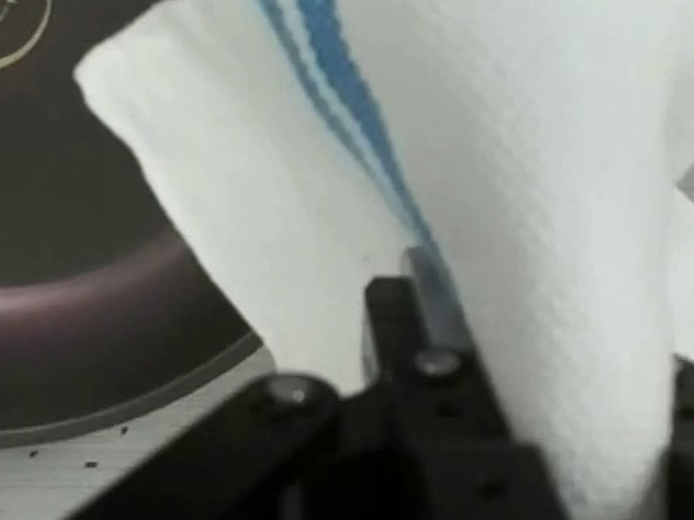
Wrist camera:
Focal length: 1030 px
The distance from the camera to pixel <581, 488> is 11.9 cm.
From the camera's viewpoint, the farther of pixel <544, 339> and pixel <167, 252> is pixel <167, 252>.
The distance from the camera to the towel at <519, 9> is 12.8 cm.
